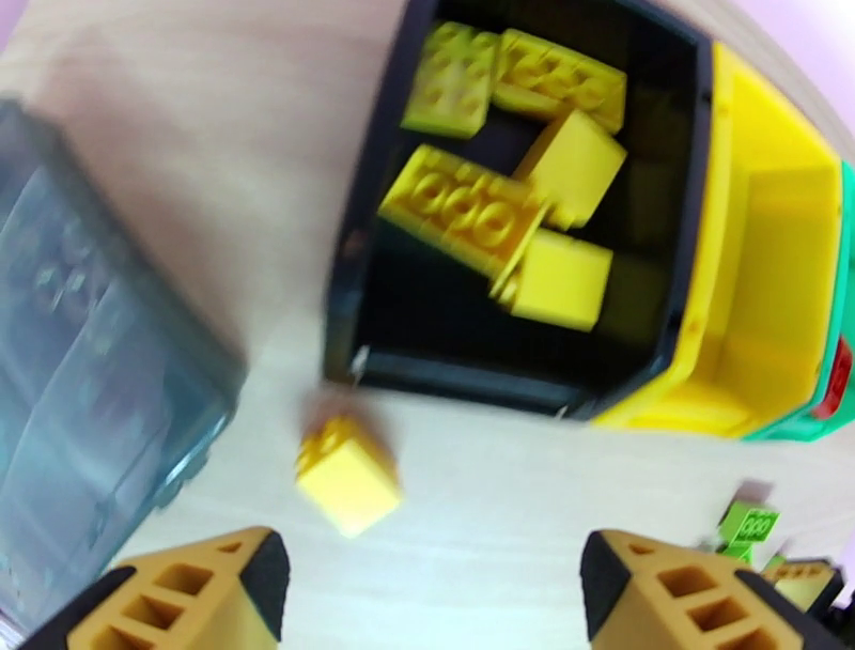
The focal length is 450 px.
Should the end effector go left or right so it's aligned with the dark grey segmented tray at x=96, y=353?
Left.
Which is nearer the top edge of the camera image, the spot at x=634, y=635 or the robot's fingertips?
The robot's fingertips.
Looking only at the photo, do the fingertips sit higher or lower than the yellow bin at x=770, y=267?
Lower.
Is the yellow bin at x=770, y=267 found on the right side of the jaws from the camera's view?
Yes.
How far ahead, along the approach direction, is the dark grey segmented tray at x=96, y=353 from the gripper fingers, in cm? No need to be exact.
~5 cm.
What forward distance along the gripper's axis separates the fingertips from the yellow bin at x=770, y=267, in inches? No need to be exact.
~6 in.
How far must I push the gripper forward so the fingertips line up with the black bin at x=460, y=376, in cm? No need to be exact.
~9 cm.
